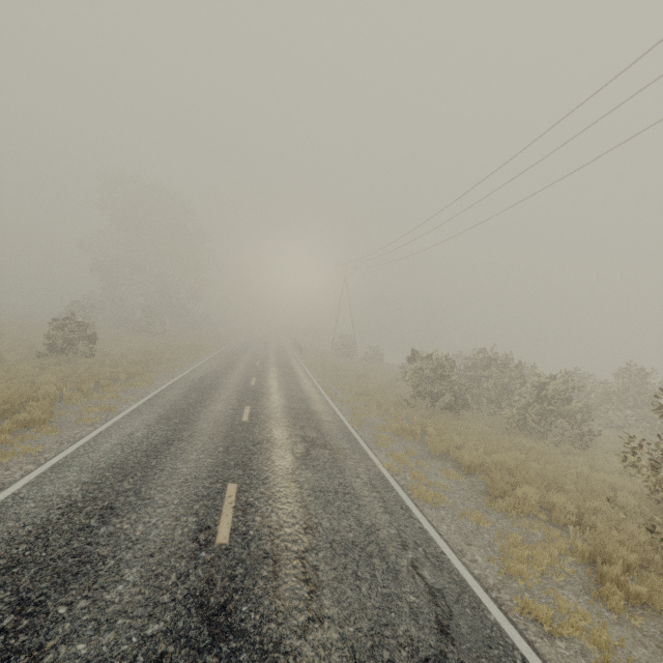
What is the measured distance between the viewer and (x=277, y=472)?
7.27 m

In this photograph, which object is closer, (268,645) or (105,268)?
(268,645)

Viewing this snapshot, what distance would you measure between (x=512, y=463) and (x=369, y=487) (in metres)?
4.67

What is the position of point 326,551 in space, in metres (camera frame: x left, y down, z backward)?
(0.07, 3.29, -4.96)

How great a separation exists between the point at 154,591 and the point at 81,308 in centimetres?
3396

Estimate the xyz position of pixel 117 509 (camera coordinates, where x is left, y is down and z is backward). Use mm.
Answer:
(3443, 2860, -5336)

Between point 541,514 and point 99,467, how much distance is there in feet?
31.1

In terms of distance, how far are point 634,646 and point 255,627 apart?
16.0 feet

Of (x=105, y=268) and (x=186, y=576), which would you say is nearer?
(x=186, y=576)

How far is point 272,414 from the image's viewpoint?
1164 cm

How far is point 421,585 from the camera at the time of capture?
459 centimetres

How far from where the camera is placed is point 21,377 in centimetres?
1198

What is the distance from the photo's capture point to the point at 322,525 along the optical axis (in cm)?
559

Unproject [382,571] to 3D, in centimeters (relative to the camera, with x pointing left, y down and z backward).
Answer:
(-73, 343, -474)

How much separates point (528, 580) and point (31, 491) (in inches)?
329

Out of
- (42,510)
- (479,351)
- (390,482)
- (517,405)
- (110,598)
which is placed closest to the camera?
(110,598)

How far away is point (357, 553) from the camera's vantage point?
5031 mm

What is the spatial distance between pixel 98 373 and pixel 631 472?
697 inches

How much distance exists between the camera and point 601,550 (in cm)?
602

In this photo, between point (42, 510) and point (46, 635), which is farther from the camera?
point (42, 510)

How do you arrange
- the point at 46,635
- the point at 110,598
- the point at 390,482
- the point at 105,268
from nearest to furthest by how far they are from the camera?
1. the point at 46,635
2. the point at 110,598
3. the point at 390,482
4. the point at 105,268

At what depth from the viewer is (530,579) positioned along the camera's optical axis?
5320mm
